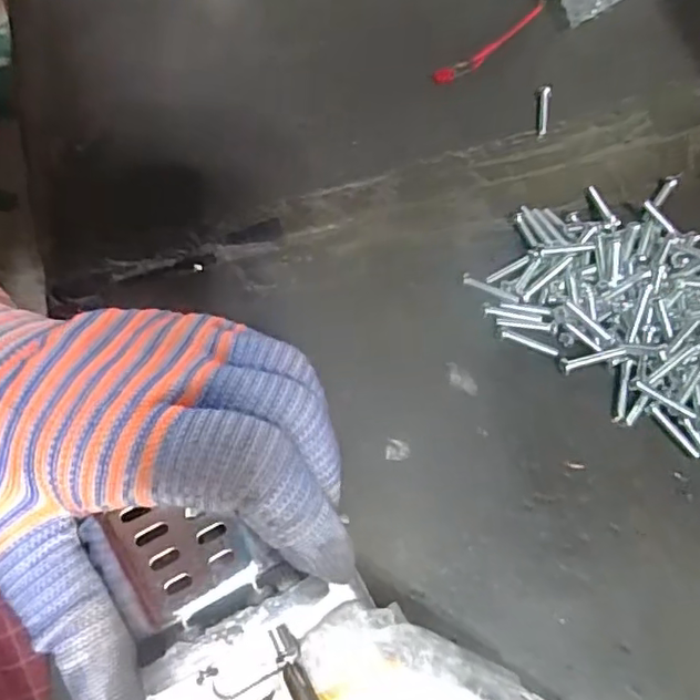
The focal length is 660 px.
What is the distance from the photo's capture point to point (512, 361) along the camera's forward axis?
0.786 ft

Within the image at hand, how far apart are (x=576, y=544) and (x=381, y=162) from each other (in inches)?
6.61

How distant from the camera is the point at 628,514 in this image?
0.22 m

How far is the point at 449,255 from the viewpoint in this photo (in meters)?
0.26

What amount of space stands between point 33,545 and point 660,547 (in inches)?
7.48

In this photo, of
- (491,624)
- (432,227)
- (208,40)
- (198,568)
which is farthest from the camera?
(208,40)

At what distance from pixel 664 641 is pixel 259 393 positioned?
14.7 cm

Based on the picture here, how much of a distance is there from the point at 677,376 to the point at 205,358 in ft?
0.52

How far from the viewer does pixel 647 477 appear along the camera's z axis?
22.4cm

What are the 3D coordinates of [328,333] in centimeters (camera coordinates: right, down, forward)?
(-0.8, -0.6, 24.7)

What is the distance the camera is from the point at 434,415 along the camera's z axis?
9.17 inches

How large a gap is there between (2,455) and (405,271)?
153mm

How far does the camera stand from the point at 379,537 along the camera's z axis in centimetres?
21.7

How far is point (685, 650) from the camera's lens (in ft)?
0.67

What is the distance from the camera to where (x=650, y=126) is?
28.7 centimetres

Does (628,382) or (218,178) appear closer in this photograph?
(628,382)

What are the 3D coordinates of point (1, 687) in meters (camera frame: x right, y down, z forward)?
(-0.154, 0.149, 0.290)

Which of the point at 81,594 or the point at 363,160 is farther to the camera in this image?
the point at 363,160

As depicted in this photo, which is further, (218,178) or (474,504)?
(218,178)

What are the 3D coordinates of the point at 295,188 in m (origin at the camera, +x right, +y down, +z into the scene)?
(-0.023, -0.067, 0.274)

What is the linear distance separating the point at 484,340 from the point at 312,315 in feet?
0.21

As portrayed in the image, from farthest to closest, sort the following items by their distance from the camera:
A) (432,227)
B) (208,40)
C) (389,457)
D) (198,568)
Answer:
(208,40) > (432,227) > (389,457) > (198,568)

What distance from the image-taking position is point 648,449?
0.23 metres
